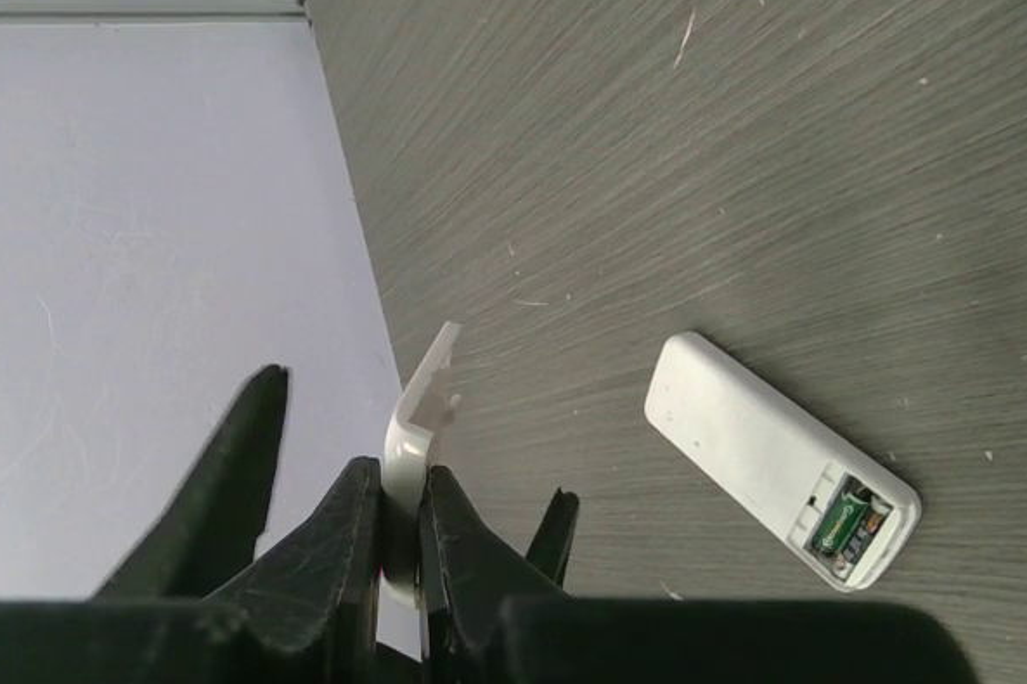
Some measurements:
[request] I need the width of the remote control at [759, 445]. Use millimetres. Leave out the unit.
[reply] 52
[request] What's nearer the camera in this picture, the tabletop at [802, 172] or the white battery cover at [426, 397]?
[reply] white battery cover
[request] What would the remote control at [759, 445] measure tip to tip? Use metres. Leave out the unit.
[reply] 0.132
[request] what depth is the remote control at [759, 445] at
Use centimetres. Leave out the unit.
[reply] 32.9
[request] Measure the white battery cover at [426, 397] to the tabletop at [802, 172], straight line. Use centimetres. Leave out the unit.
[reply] 24.6
